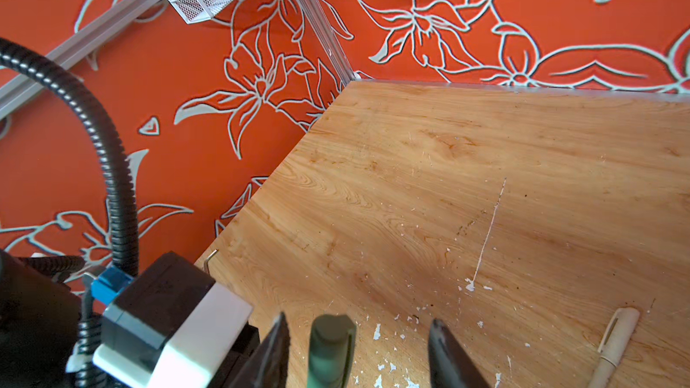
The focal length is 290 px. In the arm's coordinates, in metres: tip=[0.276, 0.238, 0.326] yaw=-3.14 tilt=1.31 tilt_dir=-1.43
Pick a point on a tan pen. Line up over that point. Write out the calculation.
Tan pen: pixel (624, 318)
Where the gripper would land: (355, 334)
Error right in the picture ≈ 0.154 m
Error up in the picture ≈ 0.080 m
Picture right, in the arm's axes = (cos(yaw), sin(yaw)) = (cos(-3.14), sin(-3.14)) = (-1.000, -0.002)
Picture up, in the arm's axes = (-sin(yaw), cos(yaw)) = (0.002, -1.000)
Move = error right × picture right + error up × picture up = 0.154 × (-1.000, -0.002) + 0.080 × (0.002, -1.000) = (-0.154, -0.080) m
Target = tip + move = (0.276, 0.238) + (-0.154, -0.080) = (0.122, 0.158) m
Distance to move = √((-0.154)² + (-0.080)²) = 0.174 m
Lined up already (within 0.02 m)? 0.174 ≥ 0.02, so no
